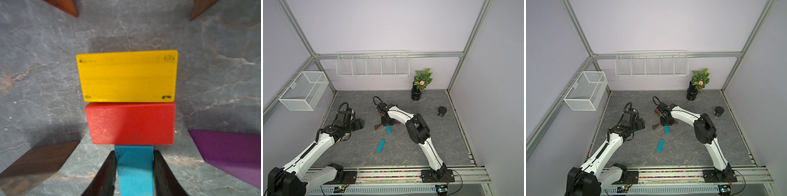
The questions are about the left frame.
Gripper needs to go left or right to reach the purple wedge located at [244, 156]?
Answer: Confirmed: right.
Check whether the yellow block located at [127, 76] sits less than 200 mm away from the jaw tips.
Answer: yes
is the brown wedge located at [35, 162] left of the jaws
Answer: yes
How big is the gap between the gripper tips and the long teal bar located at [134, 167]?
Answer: About 9 mm straight-line.
